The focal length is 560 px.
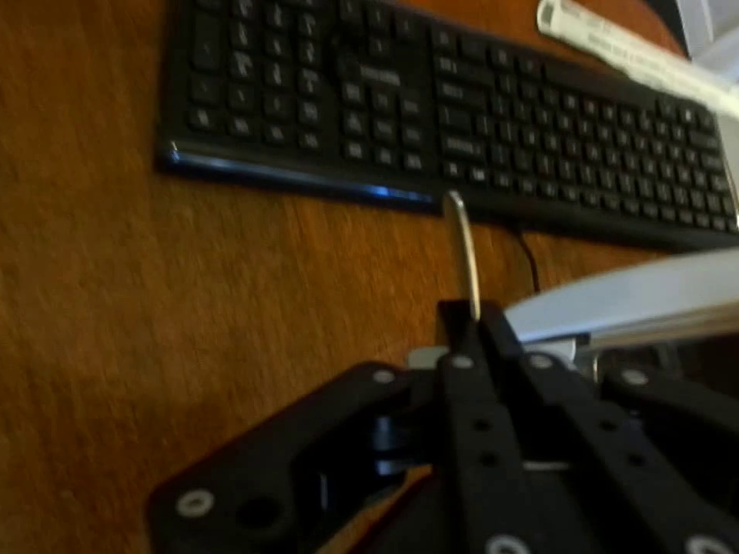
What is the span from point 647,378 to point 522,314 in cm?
19.8

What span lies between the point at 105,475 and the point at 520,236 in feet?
0.947

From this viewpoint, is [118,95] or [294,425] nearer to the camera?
[294,425]

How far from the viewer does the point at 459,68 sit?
376 millimetres

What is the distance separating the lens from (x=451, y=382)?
0.390ft

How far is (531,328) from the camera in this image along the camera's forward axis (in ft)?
1.015

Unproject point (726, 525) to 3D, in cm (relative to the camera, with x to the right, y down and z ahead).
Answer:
(4.6, 3.2, 7.3)

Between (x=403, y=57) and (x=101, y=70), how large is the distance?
6.96 inches

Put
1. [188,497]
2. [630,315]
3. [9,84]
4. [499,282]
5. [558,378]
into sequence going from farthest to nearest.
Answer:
[499,282] → [9,84] → [630,315] → [558,378] → [188,497]

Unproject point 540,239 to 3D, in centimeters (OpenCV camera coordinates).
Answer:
(12.0, -2.6, 40.0)

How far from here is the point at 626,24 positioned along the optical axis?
1.605 feet

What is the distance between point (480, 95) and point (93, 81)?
9.24 inches

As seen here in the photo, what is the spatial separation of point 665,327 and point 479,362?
154mm

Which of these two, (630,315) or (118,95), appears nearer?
(630,315)

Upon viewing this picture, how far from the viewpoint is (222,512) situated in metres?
0.083

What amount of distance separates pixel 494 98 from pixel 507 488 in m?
0.345

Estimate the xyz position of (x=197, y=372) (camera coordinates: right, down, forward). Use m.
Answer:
(-0.087, 0.048, 0.283)

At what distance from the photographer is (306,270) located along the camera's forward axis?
32.0 cm

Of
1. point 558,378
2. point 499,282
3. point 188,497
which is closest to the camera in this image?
point 188,497

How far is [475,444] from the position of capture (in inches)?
3.63

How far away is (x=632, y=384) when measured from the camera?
118 mm

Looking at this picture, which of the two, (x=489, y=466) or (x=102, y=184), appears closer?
(x=489, y=466)

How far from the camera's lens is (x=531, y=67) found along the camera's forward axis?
408 millimetres
